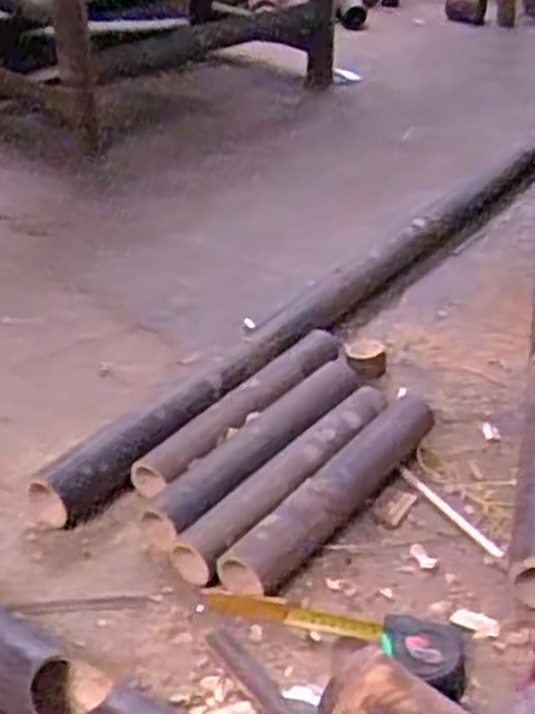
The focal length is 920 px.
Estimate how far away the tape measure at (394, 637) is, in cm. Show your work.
Edge pixels: (205, 589), (466, 687)
Real span: about 26.7 cm
Apparent span = sqrt((466 - 205)^2 + (687 - 589)^2) = 279 px
Depth = focal length * real span / apparent span = 920 * 26.7 / 279 = 88.0 cm
